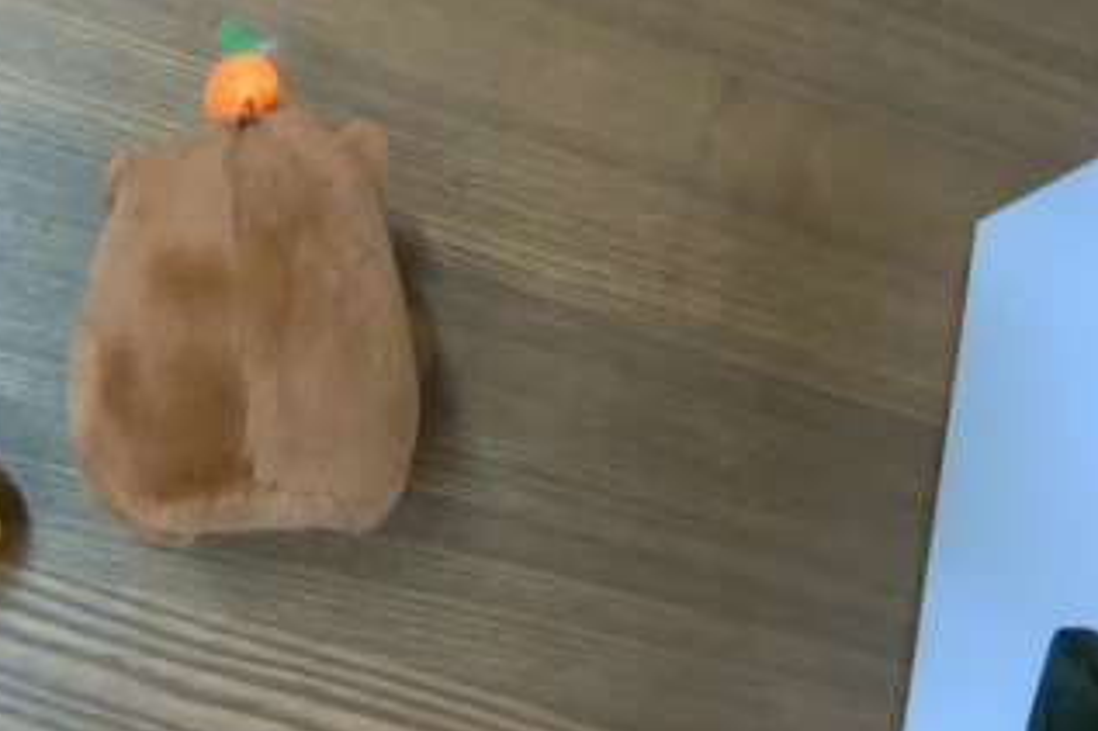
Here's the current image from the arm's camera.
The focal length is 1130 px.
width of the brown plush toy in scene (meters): 0.07
